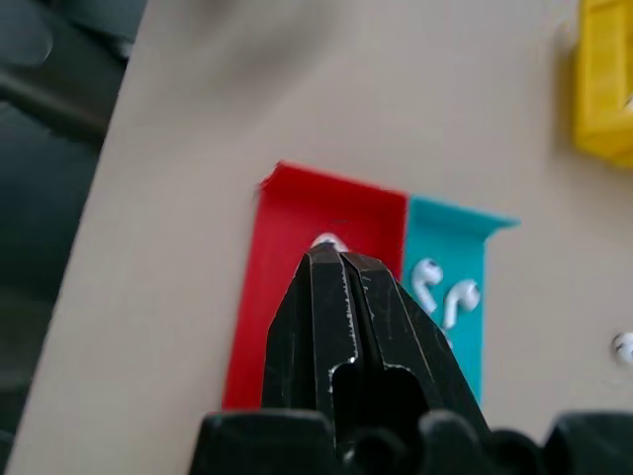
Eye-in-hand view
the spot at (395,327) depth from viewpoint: 2.6 in
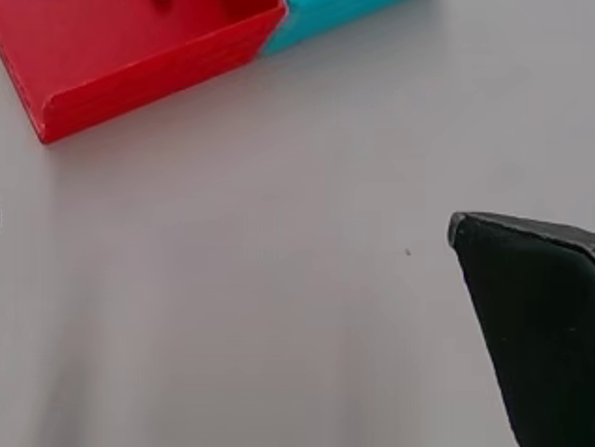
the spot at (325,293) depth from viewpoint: 8.8 in
